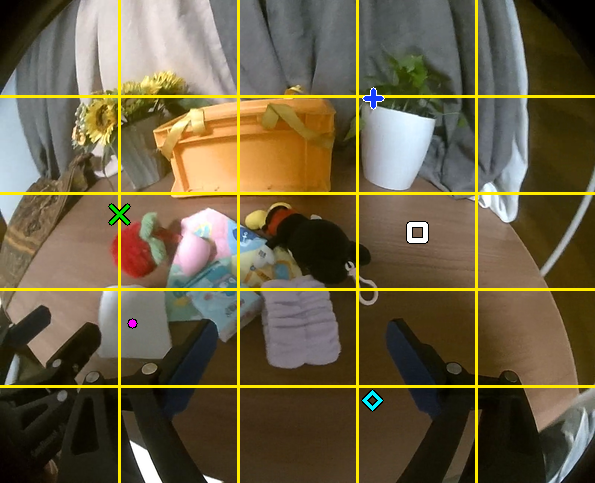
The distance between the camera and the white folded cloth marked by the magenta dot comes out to 17.7 centimeters.
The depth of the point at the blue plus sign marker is 30.0 centimeters.
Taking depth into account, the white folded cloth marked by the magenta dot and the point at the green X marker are 31.1 centimeters apart.
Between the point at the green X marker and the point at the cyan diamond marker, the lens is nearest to the point at the cyan diamond marker.
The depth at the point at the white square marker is 32.2 centimeters.
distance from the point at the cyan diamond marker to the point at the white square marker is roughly 25.2 centimeters
